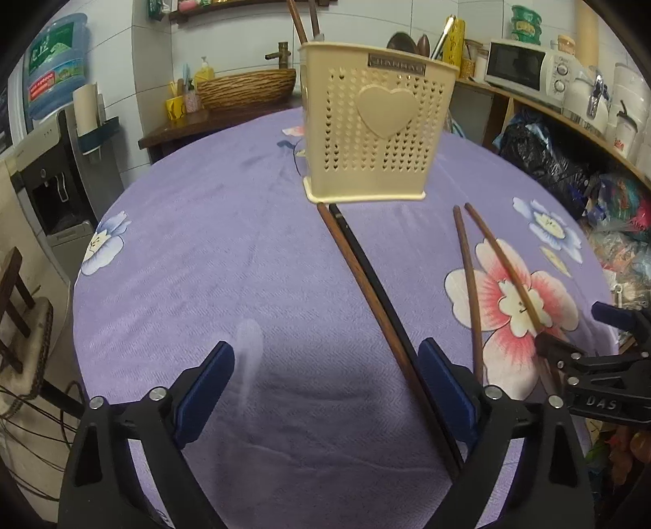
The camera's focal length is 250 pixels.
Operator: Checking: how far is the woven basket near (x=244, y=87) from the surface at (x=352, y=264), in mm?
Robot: About 782 millimetres apart.
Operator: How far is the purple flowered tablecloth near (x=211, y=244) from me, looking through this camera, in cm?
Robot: Roughly 19.5 centimetres from the viewpoint.
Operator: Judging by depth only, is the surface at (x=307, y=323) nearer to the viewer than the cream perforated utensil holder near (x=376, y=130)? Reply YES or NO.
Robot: YES
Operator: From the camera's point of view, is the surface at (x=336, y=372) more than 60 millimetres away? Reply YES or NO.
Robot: YES
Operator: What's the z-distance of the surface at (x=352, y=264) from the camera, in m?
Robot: Around 0.179 metres.
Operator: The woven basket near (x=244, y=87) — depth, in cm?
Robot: Somewhere near 60.8 centimetres.
